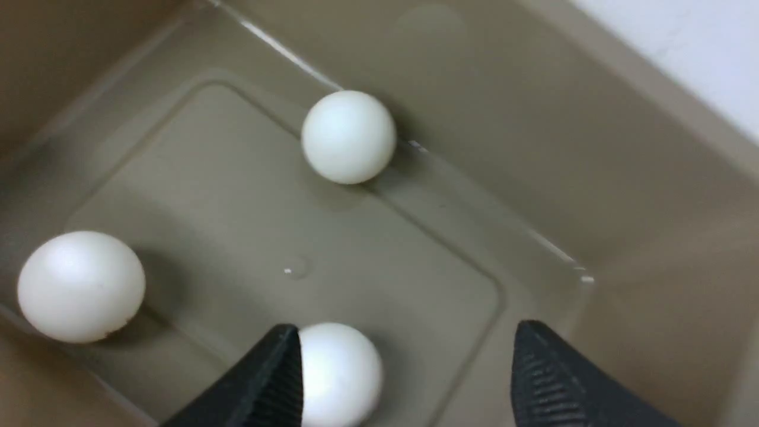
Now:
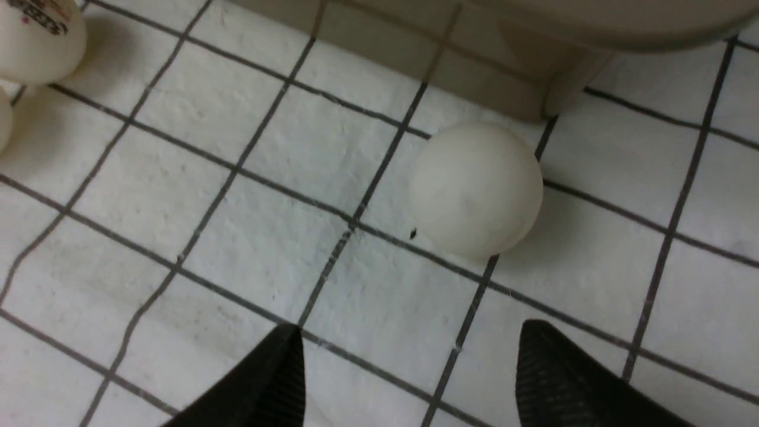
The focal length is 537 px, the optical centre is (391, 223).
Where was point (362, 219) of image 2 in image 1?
out of view
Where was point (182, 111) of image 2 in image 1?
out of view
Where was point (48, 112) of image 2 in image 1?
out of view
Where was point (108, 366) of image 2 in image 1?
out of view
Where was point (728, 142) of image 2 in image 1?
out of view
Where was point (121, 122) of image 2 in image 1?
out of view
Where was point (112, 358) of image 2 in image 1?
out of view
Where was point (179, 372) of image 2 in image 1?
out of view
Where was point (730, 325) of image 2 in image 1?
out of view
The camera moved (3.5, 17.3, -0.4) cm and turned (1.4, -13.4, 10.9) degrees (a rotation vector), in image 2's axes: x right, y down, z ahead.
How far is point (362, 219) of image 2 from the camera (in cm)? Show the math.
Same point in image 1: out of view, so can't triangulate
Depth: about 18.4 cm
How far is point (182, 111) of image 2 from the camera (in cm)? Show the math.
Same point in image 1: out of view, so can't triangulate
Depth: about 20.3 cm
